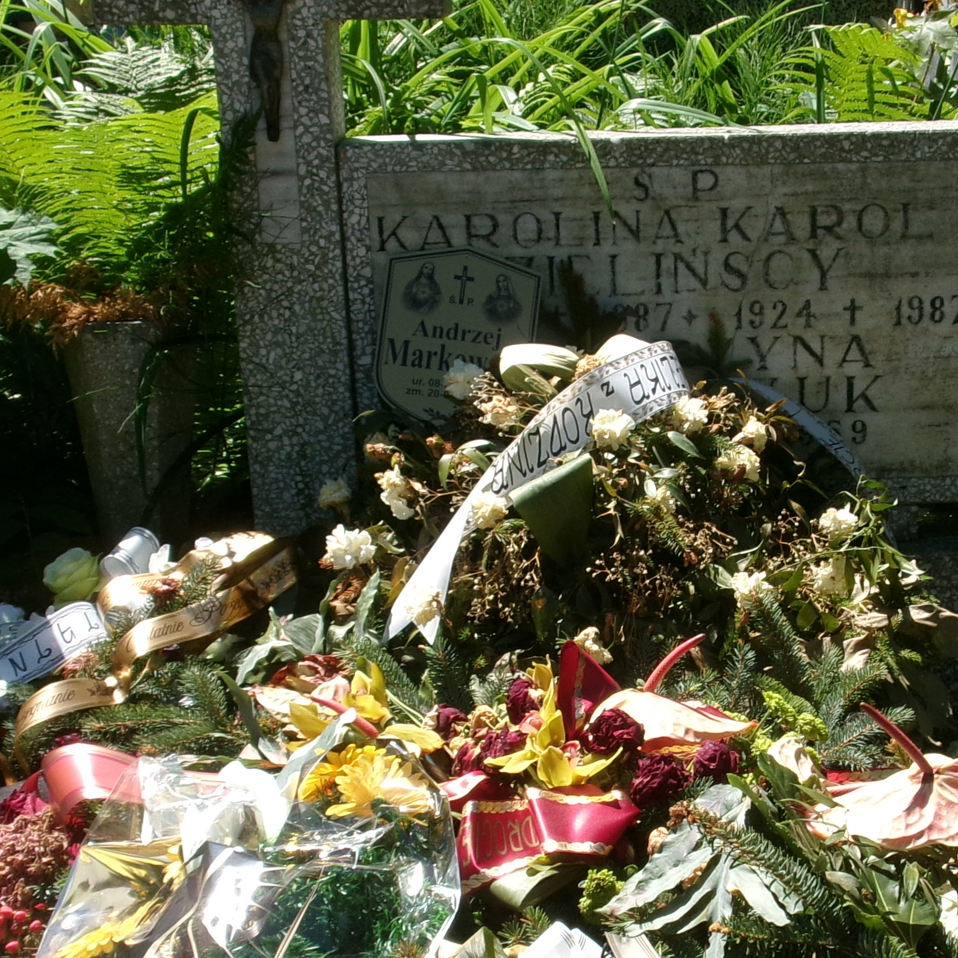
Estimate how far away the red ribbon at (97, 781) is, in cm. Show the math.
Edge pixels: (40, 777), (138, 777)
True span ≈ 11.5 cm
Apparent span = 138 - 40 = 98 px
Focal length ≈ 1950 px
Distance = focal length × true span / apparent span = 1950 × 11.5 / 98 = 228.8 cm
